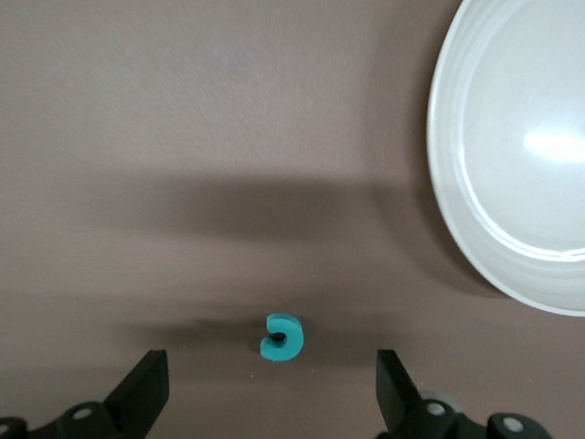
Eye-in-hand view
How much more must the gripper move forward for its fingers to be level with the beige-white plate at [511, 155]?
About 1.3 inches
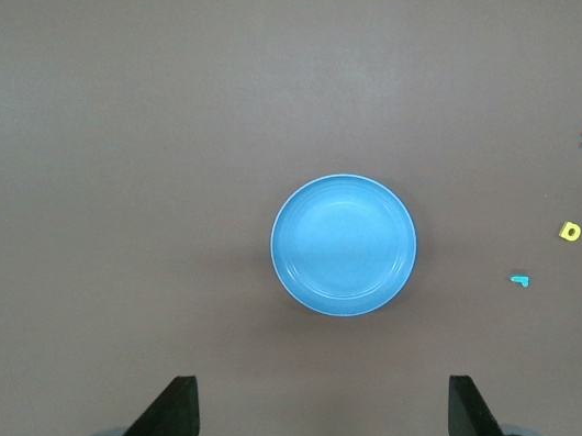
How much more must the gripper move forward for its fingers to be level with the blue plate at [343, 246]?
About 17.1 inches
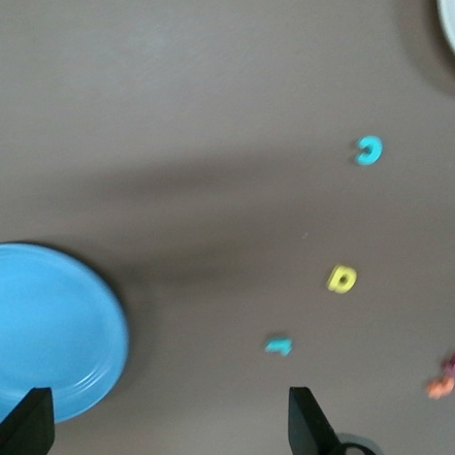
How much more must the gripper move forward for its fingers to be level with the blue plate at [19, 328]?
About 9.1 inches
